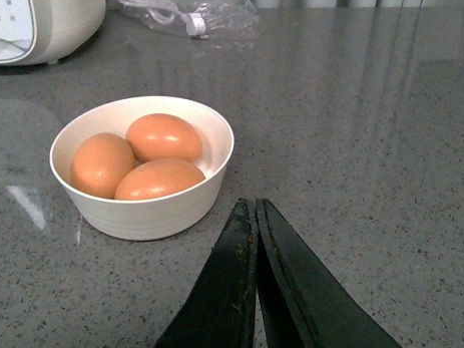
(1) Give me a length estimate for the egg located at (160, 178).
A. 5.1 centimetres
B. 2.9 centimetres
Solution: A. 5.1 centimetres
